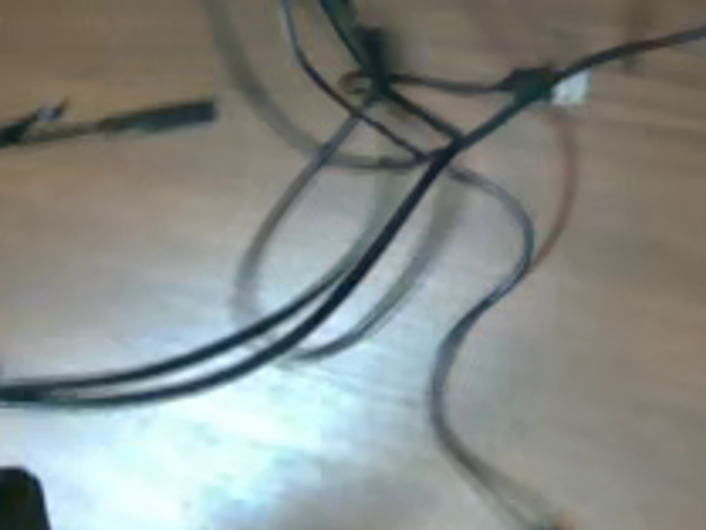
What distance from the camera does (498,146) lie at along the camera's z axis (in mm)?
437

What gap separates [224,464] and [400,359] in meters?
0.137

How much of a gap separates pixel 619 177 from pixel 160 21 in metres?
0.255

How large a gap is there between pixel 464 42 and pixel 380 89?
0.162 feet

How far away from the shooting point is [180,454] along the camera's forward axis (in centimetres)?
60.8

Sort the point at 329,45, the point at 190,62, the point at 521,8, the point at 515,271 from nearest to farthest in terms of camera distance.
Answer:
the point at 521,8 < the point at 515,271 < the point at 329,45 < the point at 190,62

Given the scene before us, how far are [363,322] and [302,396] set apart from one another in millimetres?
58

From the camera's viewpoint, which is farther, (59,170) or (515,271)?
(59,170)

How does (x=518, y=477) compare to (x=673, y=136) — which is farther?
(x=518, y=477)

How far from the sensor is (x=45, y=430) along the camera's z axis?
2.239ft

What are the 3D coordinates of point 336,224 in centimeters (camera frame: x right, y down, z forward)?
(-0.6, -1.9, 50.2)

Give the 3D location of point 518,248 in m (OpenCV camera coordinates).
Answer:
(0.068, -0.007, 0.442)

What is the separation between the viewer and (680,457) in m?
0.415

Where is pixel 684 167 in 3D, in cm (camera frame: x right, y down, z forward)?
(12.1, -3.5, 38.7)

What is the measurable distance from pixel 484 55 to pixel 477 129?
31 millimetres

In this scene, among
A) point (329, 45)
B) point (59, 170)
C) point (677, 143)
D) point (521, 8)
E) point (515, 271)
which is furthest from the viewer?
point (59, 170)

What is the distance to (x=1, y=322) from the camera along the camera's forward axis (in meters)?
0.688

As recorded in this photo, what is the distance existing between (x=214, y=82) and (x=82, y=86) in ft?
0.322

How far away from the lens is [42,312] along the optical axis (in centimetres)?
66.1

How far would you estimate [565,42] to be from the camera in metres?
0.406

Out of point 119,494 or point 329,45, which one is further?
point 119,494

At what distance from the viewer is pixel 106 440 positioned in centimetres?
64.6

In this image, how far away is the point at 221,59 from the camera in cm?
52.5
